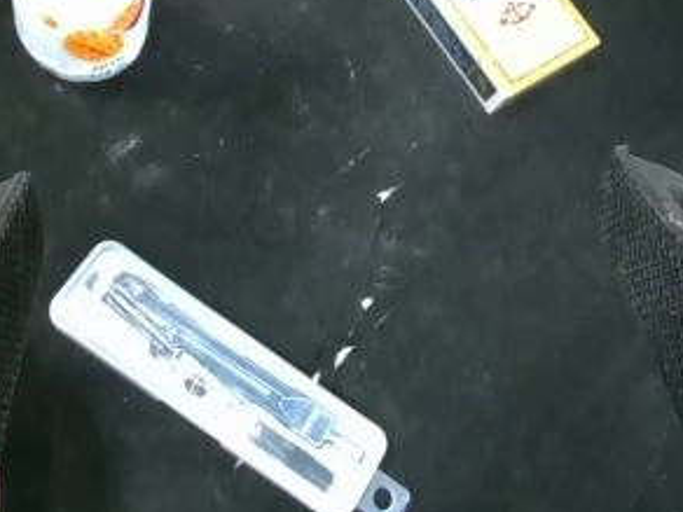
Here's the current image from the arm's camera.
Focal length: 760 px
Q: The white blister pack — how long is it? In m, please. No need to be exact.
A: 0.14
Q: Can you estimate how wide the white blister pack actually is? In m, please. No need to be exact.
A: 0.04
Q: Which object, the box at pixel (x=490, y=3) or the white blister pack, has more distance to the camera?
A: box
